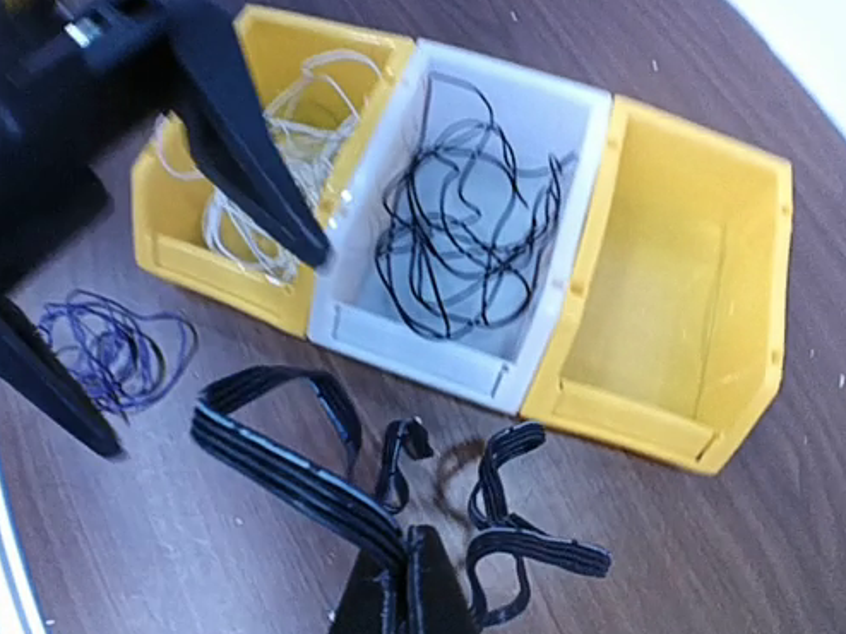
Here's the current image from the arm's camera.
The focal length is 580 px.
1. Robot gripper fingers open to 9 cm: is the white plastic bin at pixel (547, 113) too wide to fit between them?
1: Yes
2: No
1
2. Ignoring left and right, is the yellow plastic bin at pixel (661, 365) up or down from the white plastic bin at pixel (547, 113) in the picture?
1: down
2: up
1
